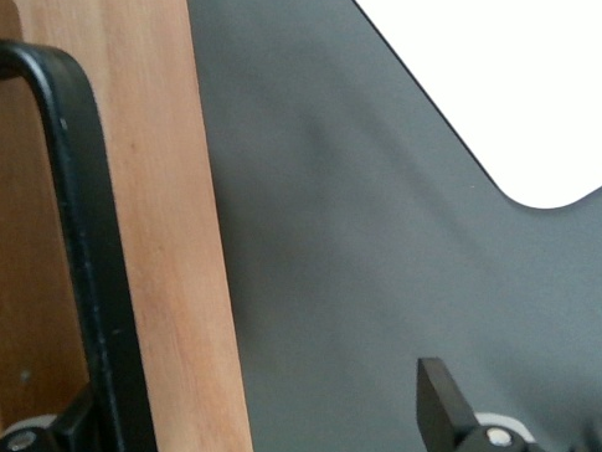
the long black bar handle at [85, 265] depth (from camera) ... 10.9 cm
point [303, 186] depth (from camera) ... 39.2 cm
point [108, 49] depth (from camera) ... 17.7 cm
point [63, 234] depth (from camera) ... 10.9 cm
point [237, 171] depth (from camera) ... 41.3 cm
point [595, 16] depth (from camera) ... 28.7 cm
